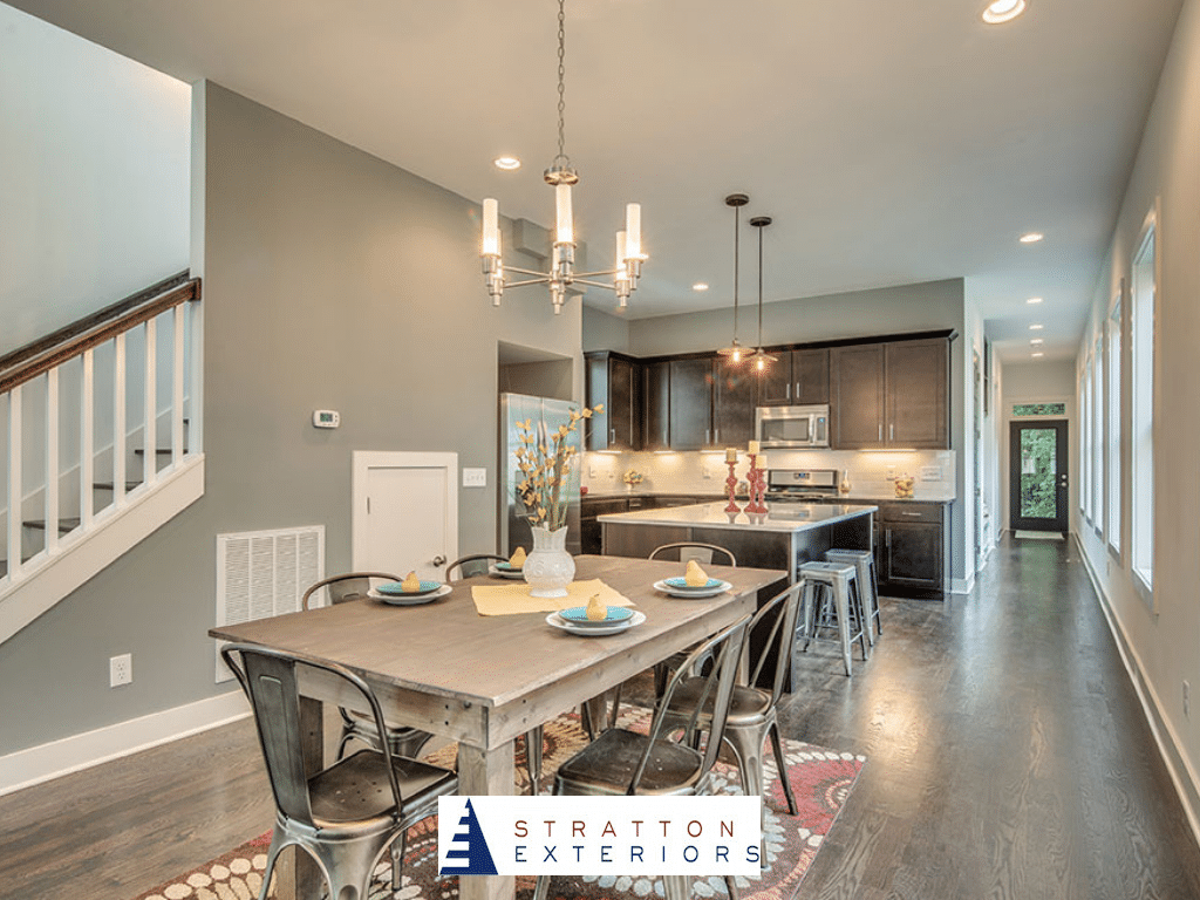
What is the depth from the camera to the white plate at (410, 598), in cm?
234.2
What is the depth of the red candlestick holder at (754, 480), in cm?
465.6
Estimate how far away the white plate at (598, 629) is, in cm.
188.1
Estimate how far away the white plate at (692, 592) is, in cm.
242.0
